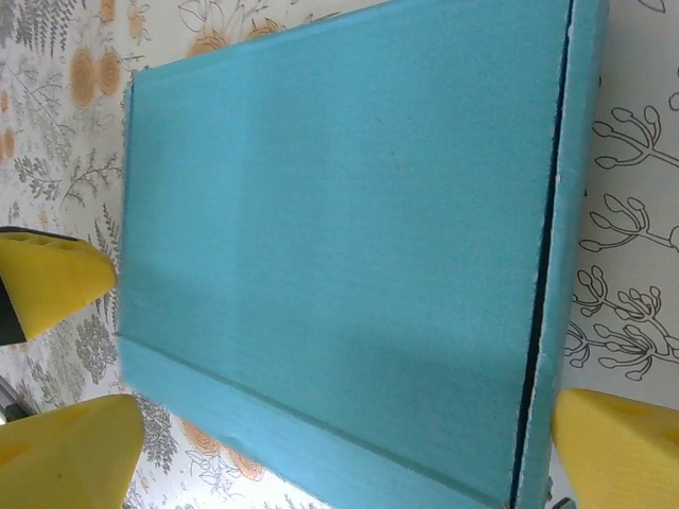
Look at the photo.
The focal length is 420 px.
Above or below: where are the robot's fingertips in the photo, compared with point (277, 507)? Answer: above
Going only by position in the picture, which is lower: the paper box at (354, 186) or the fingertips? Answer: the fingertips
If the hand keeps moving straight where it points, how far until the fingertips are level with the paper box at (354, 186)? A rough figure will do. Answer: about 2 in
